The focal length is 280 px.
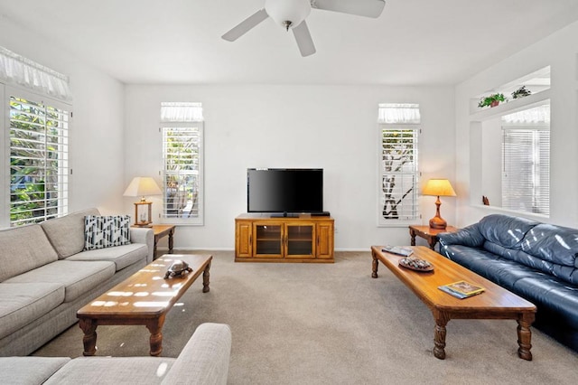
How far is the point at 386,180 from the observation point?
4859mm

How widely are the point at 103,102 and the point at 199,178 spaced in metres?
1.78

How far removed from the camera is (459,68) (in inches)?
160

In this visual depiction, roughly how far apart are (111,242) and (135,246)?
0.29 metres

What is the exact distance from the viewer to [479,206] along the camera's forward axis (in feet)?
14.4

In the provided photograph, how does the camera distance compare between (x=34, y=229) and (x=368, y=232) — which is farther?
(x=368, y=232)

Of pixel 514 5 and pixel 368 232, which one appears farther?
pixel 368 232

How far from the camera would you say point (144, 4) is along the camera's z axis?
2584mm

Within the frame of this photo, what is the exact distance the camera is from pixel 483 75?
13.8ft

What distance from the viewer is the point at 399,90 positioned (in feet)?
15.9

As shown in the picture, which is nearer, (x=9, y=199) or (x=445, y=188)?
(x=9, y=199)

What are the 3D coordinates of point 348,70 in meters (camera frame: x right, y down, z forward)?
(0.86, -1.77, 4.11)

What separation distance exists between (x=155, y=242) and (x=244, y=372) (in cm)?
279

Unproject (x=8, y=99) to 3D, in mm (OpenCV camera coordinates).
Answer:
(-2780, -918, 2812)

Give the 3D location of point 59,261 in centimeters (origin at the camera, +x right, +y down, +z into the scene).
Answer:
(-230, 69, 284)

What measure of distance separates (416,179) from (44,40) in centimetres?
546

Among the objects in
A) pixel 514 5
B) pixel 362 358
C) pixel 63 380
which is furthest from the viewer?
pixel 514 5

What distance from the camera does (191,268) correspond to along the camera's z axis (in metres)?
2.69

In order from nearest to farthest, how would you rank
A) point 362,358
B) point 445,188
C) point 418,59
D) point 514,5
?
1. point 362,358
2. point 514,5
3. point 418,59
4. point 445,188

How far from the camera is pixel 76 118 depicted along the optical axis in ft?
12.3

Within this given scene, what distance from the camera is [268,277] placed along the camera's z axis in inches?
143

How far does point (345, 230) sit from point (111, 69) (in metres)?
4.39

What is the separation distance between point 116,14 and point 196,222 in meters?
3.08
